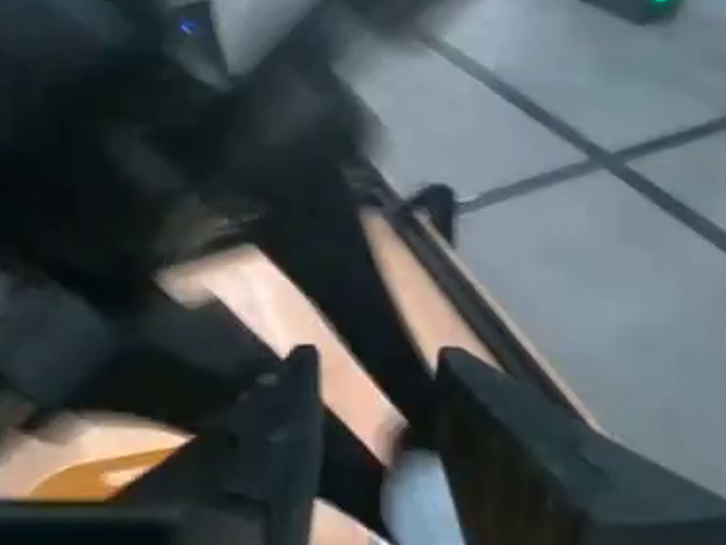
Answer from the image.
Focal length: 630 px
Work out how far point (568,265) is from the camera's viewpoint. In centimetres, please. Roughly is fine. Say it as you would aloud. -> One hundred eighty-six centimetres
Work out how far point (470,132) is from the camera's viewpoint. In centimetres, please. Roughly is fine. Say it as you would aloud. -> Two hundred fifty-two centimetres
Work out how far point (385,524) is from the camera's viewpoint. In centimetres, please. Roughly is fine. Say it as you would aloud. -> Thirteen centimetres
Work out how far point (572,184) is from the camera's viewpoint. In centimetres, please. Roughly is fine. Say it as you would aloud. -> Two hundred eighteen centimetres
